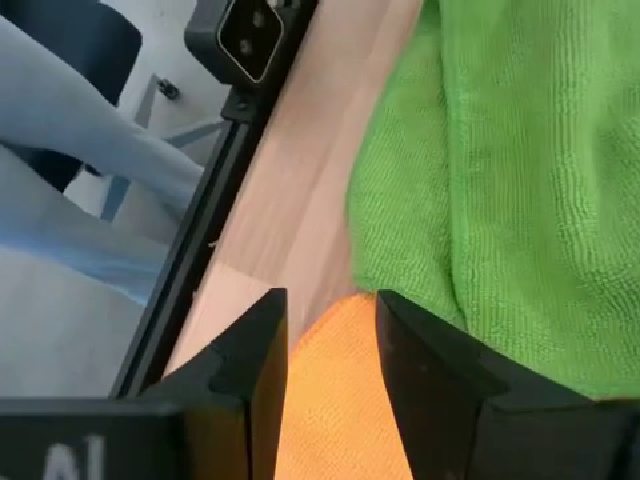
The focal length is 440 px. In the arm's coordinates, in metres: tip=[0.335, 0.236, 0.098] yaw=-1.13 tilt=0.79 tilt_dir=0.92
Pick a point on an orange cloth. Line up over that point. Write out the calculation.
Orange cloth: pixel (342, 446)
Going straight down, the gripper lands at: (413, 347)
Error right in the image ≈ -0.030 m
Error up in the image ≈ -0.041 m
Image right, in the arm's axes = (cos(yaw), sin(yaw)) = (cos(-1.13), sin(-1.13)) = (0.427, -0.904)
Image up, in the arm's axes = (-sin(yaw), cos(yaw)) = (0.904, 0.427)
Move = error right × image right + error up × image up = -0.030 × (0.427, -0.904) + (-0.041) × (0.904, 0.427) = (-0.050, 0.010) m
New position = tip + move = (0.335, 0.236) + (-0.050, 0.010) = (0.285, 0.246) m
Distance to move = √((-0.050)² + 0.010²) = 0.051 m
Lined up before moving (within 0.02 m)? 0.051 ≥ 0.02, so no
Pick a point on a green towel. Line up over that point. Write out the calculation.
Green towel: pixel (536, 202)
Going straight down, the gripper lands at: (413, 347)
Error right in the image ≈ 0.056 m
Error up in the image ≈ 0.056 m
Image right, in the arm's axes = (cos(yaw), sin(yaw)) = (cos(-1.13), sin(-1.13)) = (0.427, -0.904)
Image up, in the arm's axes = (-sin(yaw), cos(yaw)) = (0.904, 0.427)
Move = error right × image right + error up × image up = 0.056 × (0.427, -0.904) + 0.056 × (0.904, 0.427) = (0.075, -0.027) m
New position = tip + move = (0.335, 0.236) + (0.075, -0.027) = (0.410, 0.209) m
Distance to move = √(0.075² + (-0.027)²) = 0.080 m
Lined up before moving (within 0.02 m)? 0.080 ≥ 0.02, so no
